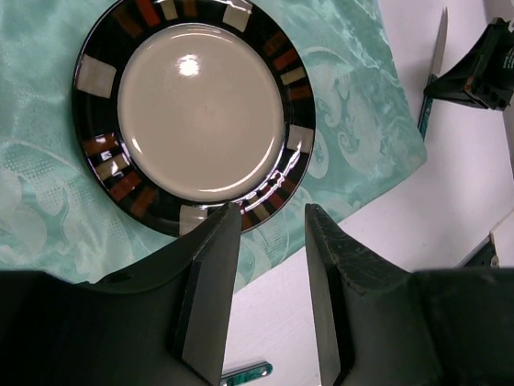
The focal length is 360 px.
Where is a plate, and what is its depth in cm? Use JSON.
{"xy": [193, 101], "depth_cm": 31.9}
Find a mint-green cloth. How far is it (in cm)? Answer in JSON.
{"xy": [54, 222], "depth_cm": 26.1}
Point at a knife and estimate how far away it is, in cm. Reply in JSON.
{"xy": [441, 36], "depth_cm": 55.7}
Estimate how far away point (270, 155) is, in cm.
36.1
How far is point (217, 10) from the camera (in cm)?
32.2
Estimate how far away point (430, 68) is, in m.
0.54
